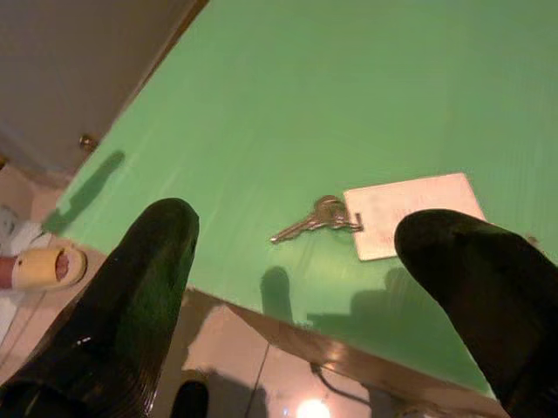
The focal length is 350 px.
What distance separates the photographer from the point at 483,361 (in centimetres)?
7.7

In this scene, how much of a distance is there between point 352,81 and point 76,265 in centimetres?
77.4

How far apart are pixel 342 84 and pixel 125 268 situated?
23.3 centimetres

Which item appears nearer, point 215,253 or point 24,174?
point 215,253

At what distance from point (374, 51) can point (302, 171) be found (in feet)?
0.41

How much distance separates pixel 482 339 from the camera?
0.08 metres

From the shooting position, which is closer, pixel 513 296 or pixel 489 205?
pixel 513 296

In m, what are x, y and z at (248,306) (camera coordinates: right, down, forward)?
(-0.016, 0.055, 0.192)

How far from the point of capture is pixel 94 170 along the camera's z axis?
26.3 cm

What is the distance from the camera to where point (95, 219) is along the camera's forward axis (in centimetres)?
23.9

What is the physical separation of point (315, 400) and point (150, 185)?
53.0 centimetres

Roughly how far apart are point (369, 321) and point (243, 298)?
0.222ft

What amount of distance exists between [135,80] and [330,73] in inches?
30.59

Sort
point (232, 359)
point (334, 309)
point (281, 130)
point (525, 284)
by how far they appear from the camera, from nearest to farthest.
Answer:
1. point (525, 284)
2. point (334, 309)
3. point (281, 130)
4. point (232, 359)

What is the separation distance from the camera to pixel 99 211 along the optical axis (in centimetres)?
24.2

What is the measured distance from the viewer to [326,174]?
22.4cm

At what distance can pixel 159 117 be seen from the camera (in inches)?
11.01

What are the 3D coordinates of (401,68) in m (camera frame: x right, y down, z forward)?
(0.092, -0.102, 0.260)

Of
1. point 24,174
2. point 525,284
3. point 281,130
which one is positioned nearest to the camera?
point 525,284

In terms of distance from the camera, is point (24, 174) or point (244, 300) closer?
point (244, 300)

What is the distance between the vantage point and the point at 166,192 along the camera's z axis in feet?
0.79

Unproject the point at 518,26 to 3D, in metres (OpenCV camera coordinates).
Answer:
(0.179, -0.134, 0.260)

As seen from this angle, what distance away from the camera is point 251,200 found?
225 millimetres
